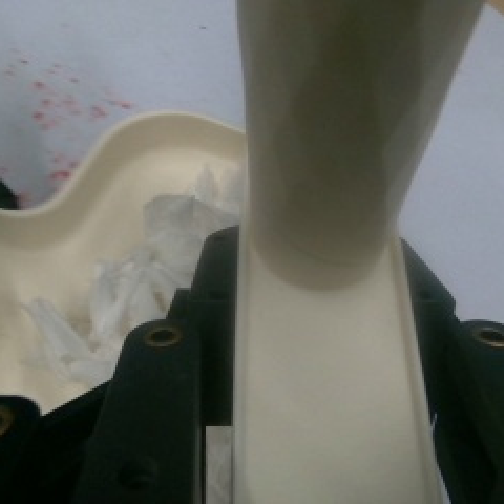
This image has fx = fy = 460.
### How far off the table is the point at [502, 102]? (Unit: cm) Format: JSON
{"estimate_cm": 0}

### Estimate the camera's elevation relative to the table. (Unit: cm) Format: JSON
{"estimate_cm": 15}

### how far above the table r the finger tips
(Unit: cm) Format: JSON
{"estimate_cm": 5}

